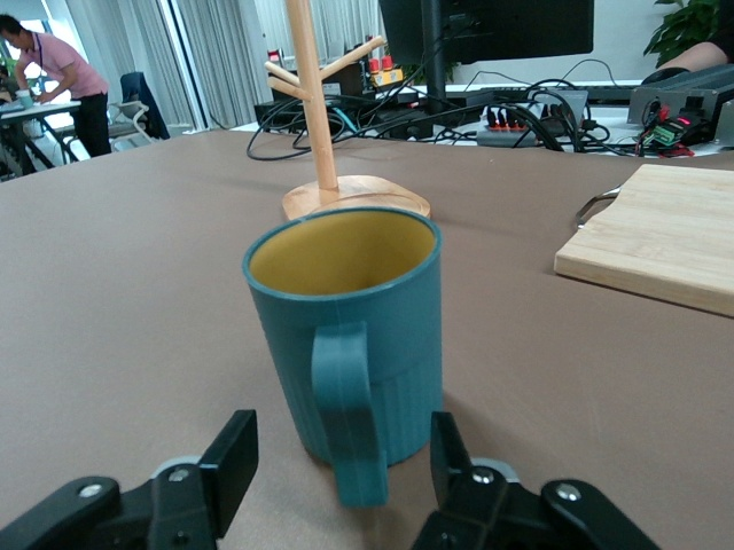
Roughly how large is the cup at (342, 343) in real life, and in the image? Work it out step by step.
Actual size ~ 13.0 cm
Opposite edges: (342, 210), (344, 504)
Apparent size = sqrt((344 - 342)**2 + (504 - 210)**2) = 294 px
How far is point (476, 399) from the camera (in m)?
0.231
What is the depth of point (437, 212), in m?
0.460
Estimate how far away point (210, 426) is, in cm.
23.5
